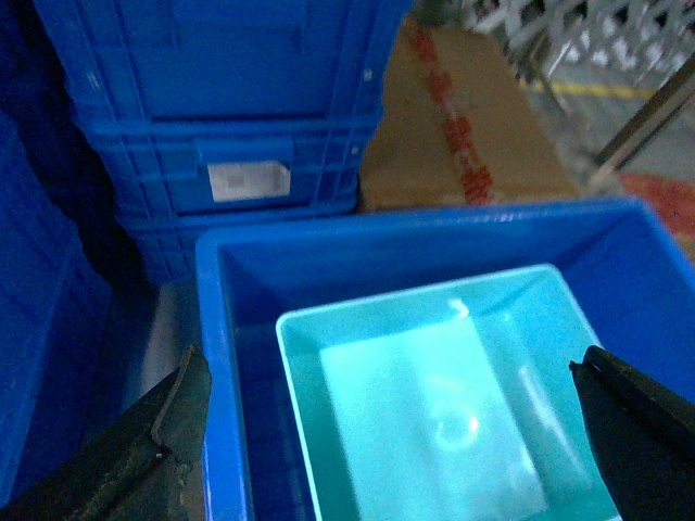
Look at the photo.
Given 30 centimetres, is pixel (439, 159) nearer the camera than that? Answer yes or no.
No.

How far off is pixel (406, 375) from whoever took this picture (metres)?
Estimated at 0.501 metres.

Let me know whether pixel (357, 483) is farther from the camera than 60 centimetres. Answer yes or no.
No.

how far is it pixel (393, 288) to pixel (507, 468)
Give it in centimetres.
Around 23.1 centimetres, point to point.

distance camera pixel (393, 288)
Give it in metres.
Around 0.491 metres.

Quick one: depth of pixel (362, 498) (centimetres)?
43.2 centimetres or so.

